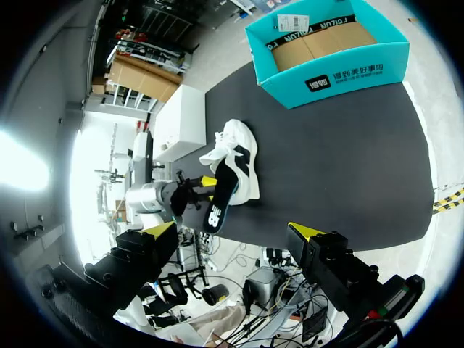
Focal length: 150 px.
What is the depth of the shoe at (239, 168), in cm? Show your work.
True size ≈ 25.4 cm
Endpoints: (216, 133), (259, 197)
Size in the image = √((259 − 216)² + (197 − 133)²) = 77 px
Distance = focal length × true size / size in the image = 150 × 25.4 / 77 = 49.5 cm
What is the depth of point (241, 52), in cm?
170.0
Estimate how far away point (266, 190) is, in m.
0.46
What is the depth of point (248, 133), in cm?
48.8
